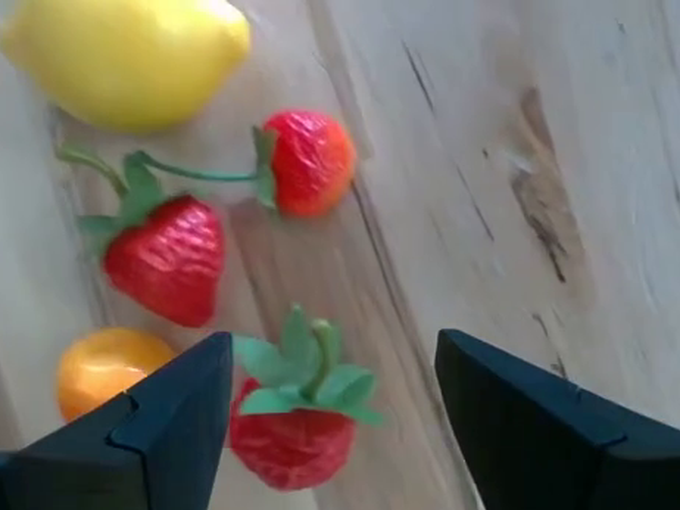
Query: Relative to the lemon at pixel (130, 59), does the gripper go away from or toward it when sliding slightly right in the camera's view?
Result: away from
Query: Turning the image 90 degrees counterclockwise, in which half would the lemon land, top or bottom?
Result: bottom
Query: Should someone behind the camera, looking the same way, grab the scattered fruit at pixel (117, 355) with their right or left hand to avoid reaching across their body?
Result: left
